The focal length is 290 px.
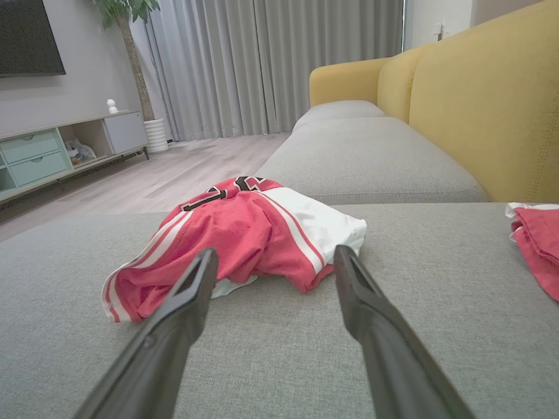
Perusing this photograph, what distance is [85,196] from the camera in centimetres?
204.0

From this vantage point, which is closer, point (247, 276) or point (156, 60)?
point (247, 276)

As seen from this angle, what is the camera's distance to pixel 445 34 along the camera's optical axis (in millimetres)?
1864

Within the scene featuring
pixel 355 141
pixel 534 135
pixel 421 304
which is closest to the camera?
pixel 421 304

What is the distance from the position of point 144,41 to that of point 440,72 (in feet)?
12.038

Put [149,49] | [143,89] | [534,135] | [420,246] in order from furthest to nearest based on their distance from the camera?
[149,49] → [143,89] → [534,135] → [420,246]

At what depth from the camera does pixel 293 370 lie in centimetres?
19.7

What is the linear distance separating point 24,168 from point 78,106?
1062mm

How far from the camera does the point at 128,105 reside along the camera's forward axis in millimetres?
3227

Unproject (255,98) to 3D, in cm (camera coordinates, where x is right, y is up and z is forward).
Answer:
(-29.1, 135.8, 361.8)

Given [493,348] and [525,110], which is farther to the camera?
[525,110]

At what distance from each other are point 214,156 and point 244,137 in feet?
3.245

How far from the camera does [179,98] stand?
148.81 inches

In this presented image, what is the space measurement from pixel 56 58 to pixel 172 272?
2986 mm

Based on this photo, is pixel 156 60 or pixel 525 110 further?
pixel 156 60

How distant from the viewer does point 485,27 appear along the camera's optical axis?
2.584 feet

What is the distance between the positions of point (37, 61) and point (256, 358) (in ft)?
9.736

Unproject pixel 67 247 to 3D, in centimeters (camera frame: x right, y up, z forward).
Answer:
(-32.6, -5.7, 42.5)

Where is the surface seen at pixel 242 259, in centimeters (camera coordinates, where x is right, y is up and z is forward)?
(-3.3, -4.4, 24.9)

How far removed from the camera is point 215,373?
7.91 inches

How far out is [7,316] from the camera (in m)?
0.284

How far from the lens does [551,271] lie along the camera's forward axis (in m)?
0.248

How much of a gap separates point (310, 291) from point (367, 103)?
2250mm
